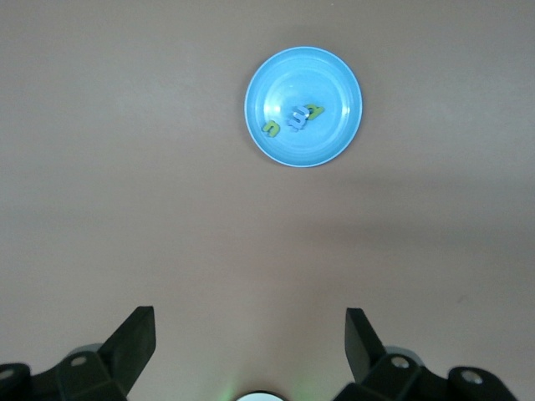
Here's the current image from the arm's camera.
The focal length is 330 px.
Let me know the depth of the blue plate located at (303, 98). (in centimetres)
56.7 cm
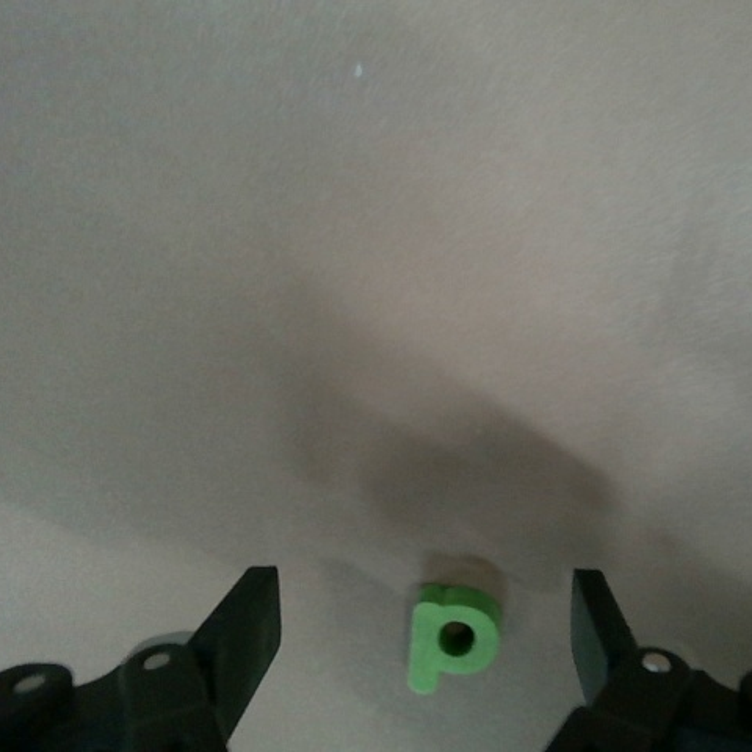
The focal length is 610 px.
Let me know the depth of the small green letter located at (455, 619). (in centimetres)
16.0 cm
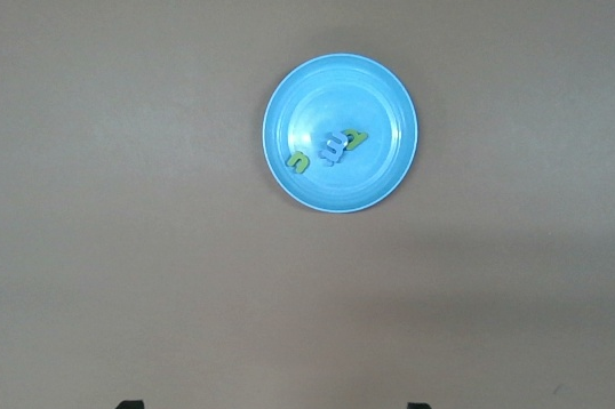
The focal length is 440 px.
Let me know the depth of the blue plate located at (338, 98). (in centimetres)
58.0 cm
